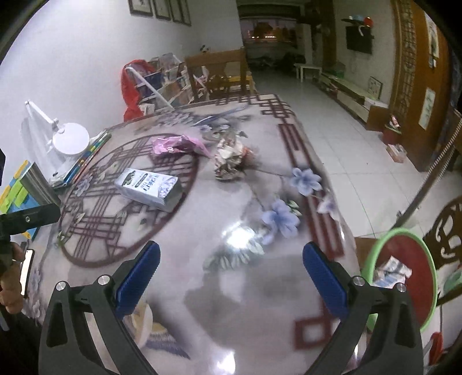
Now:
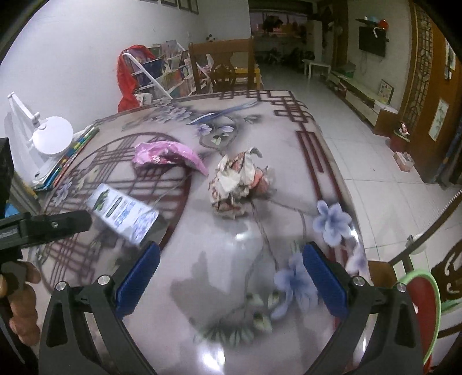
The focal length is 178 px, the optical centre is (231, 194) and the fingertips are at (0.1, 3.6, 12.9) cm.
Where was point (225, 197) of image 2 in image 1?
[224, 163]
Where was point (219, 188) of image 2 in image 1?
[219, 158]
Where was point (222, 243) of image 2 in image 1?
[222, 198]
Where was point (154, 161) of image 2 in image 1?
[169, 151]
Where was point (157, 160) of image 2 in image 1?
[171, 150]
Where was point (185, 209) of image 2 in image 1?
[195, 181]
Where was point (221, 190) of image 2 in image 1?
[221, 159]
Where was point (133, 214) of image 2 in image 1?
[158, 181]
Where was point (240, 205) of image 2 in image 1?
[235, 170]
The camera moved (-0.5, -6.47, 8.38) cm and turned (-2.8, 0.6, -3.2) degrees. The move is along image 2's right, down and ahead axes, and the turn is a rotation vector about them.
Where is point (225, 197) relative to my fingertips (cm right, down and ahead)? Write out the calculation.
In image 1: (224, 163)
Lens distortion: small
Without the rotation = (224, 163) rotated by (2.8, -0.6, 3.2) degrees = (224, 154)
Shift in y = 154 - 197 = -43 px
Pixels from centre = 154 - 194 = -40 px
Depth = (focal length · move down - pixels from centre · move ahead) / shift = (178 · (-6.47) - (-40) · 8.38) / (-43) = (-1151.66 - (-335.2)) / (-43) = -816.46 / (-43) = 19.0 cm
Right of the camera = (x - centre x) · depth / focal length = (225 - 231) · 19.0 / 178 = -0.6 cm
Down from the camera = (y - centre y) · depth / focal length = (197 - 194) · 19.0 / 178 = 0.3 cm
From the fingertips = (right, down, depth) - fingertips = (-0.6, 0.3, 19.0) - (0.1, 3.6, 12.9) = (-0.7, -3.3, 6.1) cm
Would the fingertips close on that exact spot? no
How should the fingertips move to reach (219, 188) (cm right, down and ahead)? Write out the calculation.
In image 1: (219, 158)
Lens distortion: small
Without the rotation = (219, 158) rotated by (2.8, -0.6, 3.2) degrees = (219, 148)
Shift in y = 148 - 188 = -40 px
Pixels from centre = 148 - 194 = -46 px
Depth = (focal length · move down - pixels from centre · move ahead) / shift = (178 · (-6.47) - (-46) · 8.38) / (-40) = (-1151.66 - (-385.48)) / (-40) = -766.18 / (-40) = 19.2 cm
Right of the camera = (x - centre x) · depth / focal length = (219 - 231) · 19.2 / 178 = -1.3 cm
Down from the camera = (y - centre y) · depth / focal length = (188 - 194) · 19.2 / 178 = -0.6 cm
From the fingertips = (right, down, depth) - fingertips = (-1.3, -0.6, 19.2) - (0.1, 3.6, 12.9) = (-1.4, -4.2, 6.3) cm
Would the fingertips close on that exact spot? no
